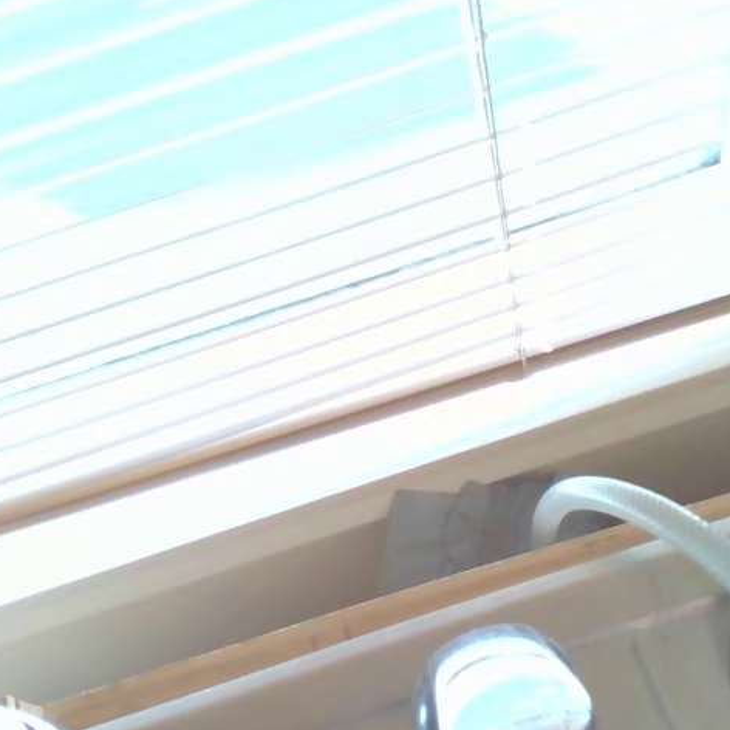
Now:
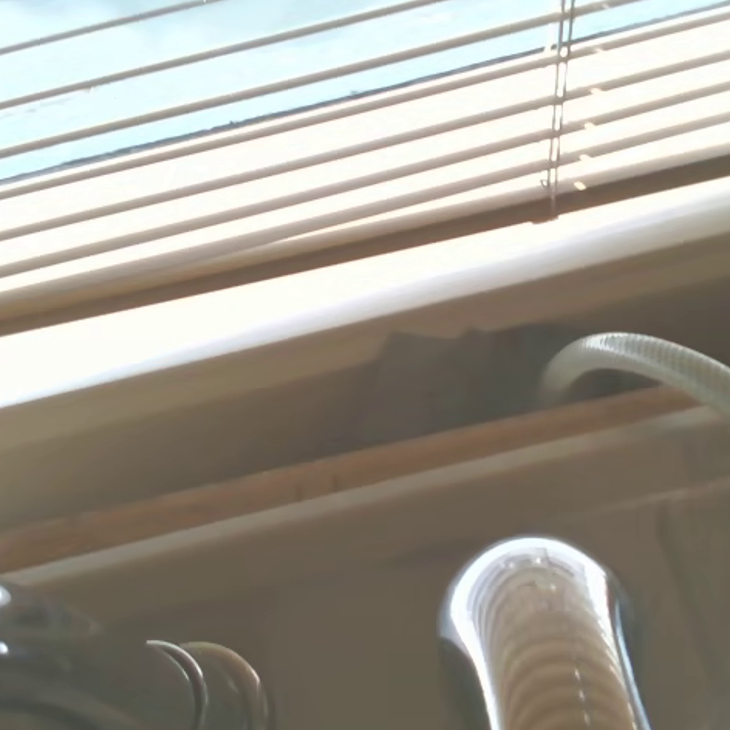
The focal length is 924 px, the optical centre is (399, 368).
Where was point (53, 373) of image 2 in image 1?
[91, 553]
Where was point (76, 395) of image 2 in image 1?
[112, 571]
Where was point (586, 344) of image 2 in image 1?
[560, 489]
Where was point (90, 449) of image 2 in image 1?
[126, 622]
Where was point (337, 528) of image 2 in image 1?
[343, 676]
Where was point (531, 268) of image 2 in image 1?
[516, 422]
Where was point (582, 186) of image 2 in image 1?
[549, 348]
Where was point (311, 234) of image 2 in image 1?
[313, 409]
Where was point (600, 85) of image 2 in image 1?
[545, 265]
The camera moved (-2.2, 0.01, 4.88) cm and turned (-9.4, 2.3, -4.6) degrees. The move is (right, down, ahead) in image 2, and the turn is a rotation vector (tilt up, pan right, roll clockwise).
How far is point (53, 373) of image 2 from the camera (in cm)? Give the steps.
Same point in image 1: (91, 553)
Lens distortion: small
Corrected for the turn = (91, 553) rotated by (9.4, -2.3, 4.6) degrees = (47, 374)
Disparity in x = 47 - 53 = -6 px, too small to triangulate
Depth by eye: about 47.0 cm
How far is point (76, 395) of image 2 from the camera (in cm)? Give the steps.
Same point in image 1: (112, 571)
Lens distortion: small
Corrected for the turn = (112, 571) rotated by (9.4, -2.3, 4.6) degrees = (68, 393)
Disparity in x = 68 - 76 = -8 px, too small to triangulate
Depth by eye: about 48.3 cm
